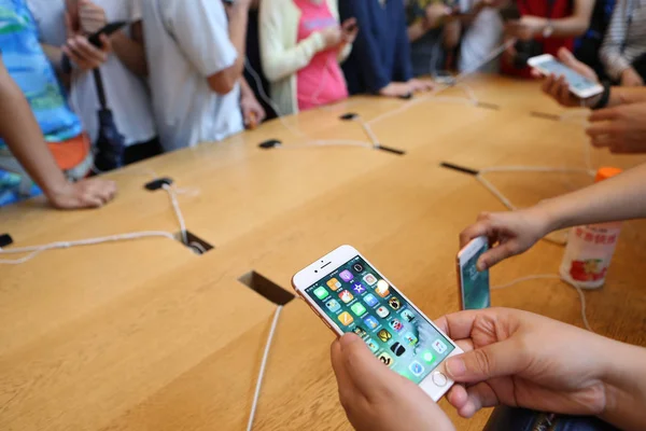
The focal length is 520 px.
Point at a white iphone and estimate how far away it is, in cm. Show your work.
Pixel: (378, 317)
Endpoints: (313, 263), (451, 381)
Apparent span = sqrt((451 - 313)^2 + (381 - 263)^2) = 182 px
Physical span: about 13.0 cm
Depth = focal length * physical span / apparent span = 520 * 13.0 / 182 = 37.1 cm
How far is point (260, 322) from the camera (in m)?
0.460
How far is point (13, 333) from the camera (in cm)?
44.9
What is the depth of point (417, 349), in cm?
36.4
